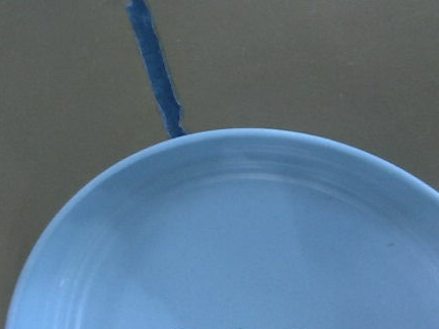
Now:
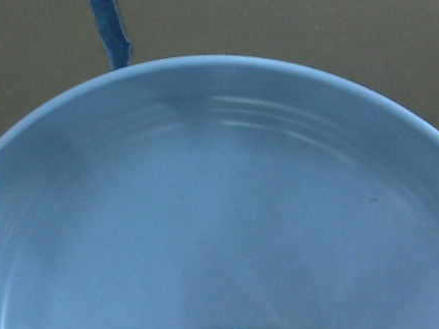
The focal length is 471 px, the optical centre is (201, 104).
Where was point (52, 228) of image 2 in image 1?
[118, 260]
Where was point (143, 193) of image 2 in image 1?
[193, 233]
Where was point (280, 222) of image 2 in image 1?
[309, 261]
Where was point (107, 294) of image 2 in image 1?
[164, 316]
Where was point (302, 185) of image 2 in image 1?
[327, 231]
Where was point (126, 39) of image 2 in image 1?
[178, 102]
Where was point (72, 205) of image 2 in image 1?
[135, 241]
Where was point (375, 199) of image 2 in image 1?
[390, 244]
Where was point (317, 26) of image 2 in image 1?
[340, 94]
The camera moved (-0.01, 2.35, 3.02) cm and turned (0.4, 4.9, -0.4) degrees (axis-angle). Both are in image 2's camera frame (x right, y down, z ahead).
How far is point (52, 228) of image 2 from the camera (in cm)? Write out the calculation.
Same point in image 1: (118, 260)
Lens distortion: small
Without the rotation = (118, 260) rotated by (-0.4, -4.9, 0.4) degrees = (74, 266)
Shift in y = 266 − 228 = 38 px
Pixels from centre = 266 − 104 = 162 px
Depth = (focal length × move down − pixels from centre × move ahead) / shift = (471 × 2.35 − 162 × 3.02) / 38 = (1106.85 − 489.24) / 38 = 617.61 / 38 = 16.3 cm
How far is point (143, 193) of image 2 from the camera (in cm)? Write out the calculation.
Same point in image 1: (193, 233)
Lens distortion: small
Without the rotation = (193, 233) rotated by (-0.4, -4.9, 0.4) degrees = (152, 237)
Shift in y = 237 − 193 = 44 px
Pixels from centre = 237 − 104 = 133 px
Depth = (focal length × move down − pixels from centre × move ahead) / shift = (471 × 2.35 − 133 × 3.02) / 44 = (1106.85 − 401.66) / 44 = 705.19 / 44 = 16.0 cm
